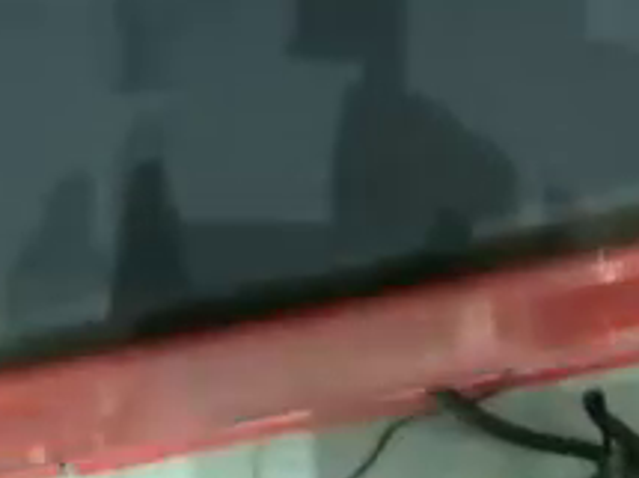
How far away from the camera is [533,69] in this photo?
22.9cm

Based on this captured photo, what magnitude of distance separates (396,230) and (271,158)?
3.3 cm

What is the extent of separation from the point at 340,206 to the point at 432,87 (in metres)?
0.04

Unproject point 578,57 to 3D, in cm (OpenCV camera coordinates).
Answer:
(5.8, -4.0, 22.9)

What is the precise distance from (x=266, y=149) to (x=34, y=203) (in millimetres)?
56

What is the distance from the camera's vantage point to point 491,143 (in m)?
0.23

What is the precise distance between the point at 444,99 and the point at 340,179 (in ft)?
0.10

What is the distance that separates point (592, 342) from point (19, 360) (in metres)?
0.14

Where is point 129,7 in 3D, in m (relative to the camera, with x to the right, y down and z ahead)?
(-0.046, -0.054, 0.237)

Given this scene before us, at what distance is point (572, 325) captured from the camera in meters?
0.23

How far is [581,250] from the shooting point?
225 mm

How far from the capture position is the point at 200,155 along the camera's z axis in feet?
0.75

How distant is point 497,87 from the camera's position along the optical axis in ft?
0.75

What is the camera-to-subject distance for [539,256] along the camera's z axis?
225 mm

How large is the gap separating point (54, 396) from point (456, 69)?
0.12 metres

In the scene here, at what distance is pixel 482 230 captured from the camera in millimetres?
223

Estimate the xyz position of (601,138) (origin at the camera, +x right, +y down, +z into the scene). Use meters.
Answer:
(0.063, -0.022, 0.225)

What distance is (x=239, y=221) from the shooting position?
226mm
